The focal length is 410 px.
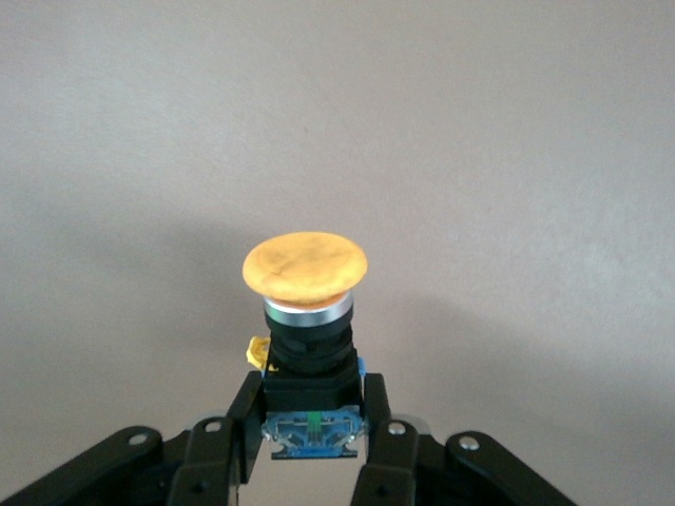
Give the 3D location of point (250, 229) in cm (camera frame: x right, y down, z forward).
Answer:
(-5.9, -1.8, 26.7)

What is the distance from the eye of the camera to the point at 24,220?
0.281 metres

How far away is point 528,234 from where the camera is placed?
251mm

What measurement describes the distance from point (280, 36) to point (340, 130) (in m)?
0.072

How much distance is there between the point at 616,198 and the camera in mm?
246

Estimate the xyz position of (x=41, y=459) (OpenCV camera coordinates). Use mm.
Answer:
(-213, 144, 289)

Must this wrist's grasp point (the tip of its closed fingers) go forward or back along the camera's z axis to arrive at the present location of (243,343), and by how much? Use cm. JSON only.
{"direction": "forward", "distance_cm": 10.7}

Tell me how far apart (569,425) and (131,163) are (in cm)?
33.1

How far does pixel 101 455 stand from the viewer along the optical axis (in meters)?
0.101

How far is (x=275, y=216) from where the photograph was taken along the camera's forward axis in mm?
265

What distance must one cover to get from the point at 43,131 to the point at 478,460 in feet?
1.067

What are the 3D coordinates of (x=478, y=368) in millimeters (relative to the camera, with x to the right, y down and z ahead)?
(87, 70, 258)

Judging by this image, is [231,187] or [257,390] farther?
[231,187]

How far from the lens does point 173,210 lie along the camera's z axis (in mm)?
271

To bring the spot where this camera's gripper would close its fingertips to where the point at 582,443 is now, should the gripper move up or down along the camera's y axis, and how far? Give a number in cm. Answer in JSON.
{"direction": "down", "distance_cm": 5.5}

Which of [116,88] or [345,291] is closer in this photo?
[345,291]

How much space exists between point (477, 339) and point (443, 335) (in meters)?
0.021

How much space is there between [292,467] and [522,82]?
287mm

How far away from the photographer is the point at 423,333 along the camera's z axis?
0.853 feet

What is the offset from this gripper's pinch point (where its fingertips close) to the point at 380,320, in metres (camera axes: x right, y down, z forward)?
(0.036, -0.022, 0.098)

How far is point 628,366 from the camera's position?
9.84 inches

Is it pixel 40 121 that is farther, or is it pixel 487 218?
pixel 40 121

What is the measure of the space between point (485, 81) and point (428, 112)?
39 mm

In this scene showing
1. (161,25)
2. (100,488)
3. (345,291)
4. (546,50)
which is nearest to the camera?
(100,488)

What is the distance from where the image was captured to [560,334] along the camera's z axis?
253mm

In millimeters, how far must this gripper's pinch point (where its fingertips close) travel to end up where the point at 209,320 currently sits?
135

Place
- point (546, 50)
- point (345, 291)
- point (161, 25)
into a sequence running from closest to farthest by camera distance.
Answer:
point (345, 291)
point (546, 50)
point (161, 25)
